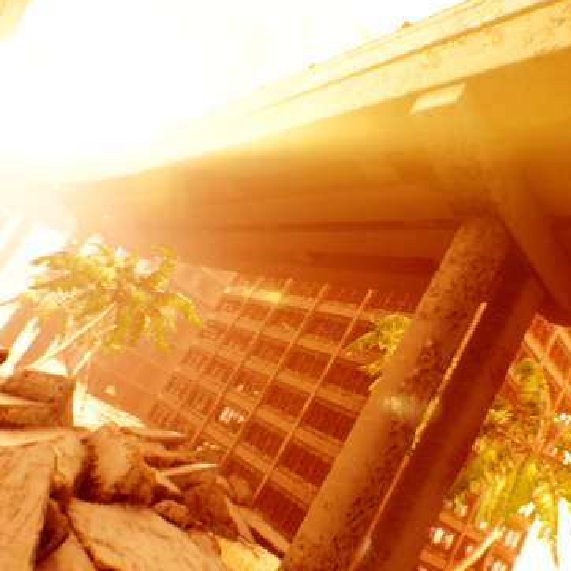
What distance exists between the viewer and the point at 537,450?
15.5m

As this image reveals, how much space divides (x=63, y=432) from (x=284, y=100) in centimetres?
1522

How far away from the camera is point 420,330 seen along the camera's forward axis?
564 inches

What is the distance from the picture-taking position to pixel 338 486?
1303 centimetres

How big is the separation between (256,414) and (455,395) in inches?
887

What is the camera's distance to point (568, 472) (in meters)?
14.0

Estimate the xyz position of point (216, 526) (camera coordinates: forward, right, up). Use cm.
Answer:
(1925, -266, -953)

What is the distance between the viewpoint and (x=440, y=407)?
1569cm

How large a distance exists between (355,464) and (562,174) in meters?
10.1

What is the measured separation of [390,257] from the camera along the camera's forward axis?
27379mm

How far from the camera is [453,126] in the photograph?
14.0 m

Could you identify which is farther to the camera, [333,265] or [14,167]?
[14,167]

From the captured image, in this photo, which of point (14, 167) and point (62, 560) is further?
point (14, 167)

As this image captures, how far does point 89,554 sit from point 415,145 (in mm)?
14682

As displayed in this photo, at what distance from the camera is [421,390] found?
45.8ft

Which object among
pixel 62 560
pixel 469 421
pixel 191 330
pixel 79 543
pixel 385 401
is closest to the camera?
pixel 62 560

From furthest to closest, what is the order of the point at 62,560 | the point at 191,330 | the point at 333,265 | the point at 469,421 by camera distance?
the point at 191,330 → the point at 333,265 → the point at 469,421 → the point at 62,560

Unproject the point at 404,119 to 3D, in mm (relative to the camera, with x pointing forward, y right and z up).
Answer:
(16152, 3785, 5093)

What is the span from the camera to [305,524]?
42.8ft

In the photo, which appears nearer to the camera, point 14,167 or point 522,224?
point 522,224

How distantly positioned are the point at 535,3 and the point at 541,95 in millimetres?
2079

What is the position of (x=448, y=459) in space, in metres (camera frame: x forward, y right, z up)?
(14.94, 5.16, -5.49)

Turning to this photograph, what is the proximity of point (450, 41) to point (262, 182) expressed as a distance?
15.3 m
